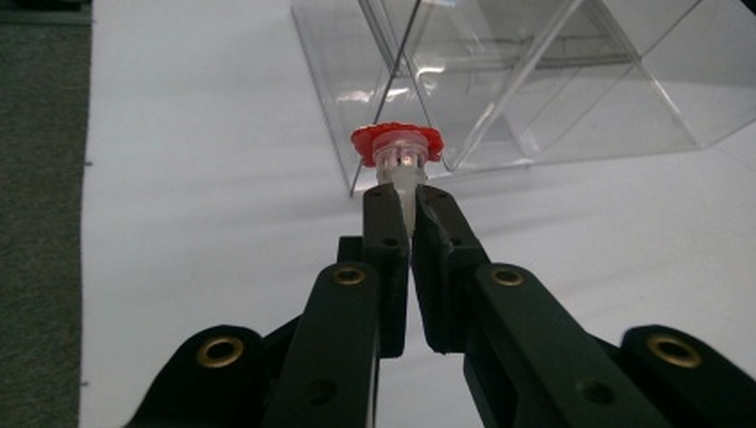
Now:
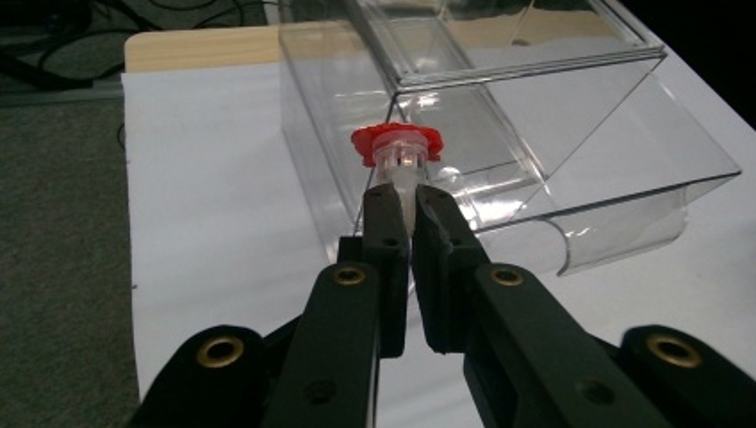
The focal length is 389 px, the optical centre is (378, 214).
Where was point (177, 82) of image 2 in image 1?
out of view
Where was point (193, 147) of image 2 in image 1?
[180, 18]
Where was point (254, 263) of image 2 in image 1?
[246, 154]
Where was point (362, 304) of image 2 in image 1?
on the gripper
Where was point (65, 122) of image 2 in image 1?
[47, 45]
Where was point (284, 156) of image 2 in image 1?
[292, 42]
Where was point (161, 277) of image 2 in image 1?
[126, 156]
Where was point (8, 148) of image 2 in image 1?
out of view
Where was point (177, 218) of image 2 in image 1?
[153, 93]
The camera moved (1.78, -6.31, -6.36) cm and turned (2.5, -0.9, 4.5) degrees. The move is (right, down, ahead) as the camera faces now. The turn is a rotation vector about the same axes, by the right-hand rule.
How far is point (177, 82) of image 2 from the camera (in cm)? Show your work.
Same point in image 1: out of view, so can't triangulate
Depth by eye ≈ 41.2 cm
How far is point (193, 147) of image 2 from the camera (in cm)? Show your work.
Same point in image 1: (180, 18)
Lens distortion: small
Corrected for the turn = (180, 18) rotated by (-2.5, 0.9, -4.5) degrees = (178, 56)
Parallax in y = 56 − 147 = -91 px
Pixels from centre = 56 − 214 = -158 px
Depth = (focal length × move down − pixels from centre × move ahead) / parallax = (389 × (-6.31) − (-158) × (-6.36)) / (-91) = (-2454.59 − 1004.88) / (-91) = -3459.47 / (-91) = 38.0 cm
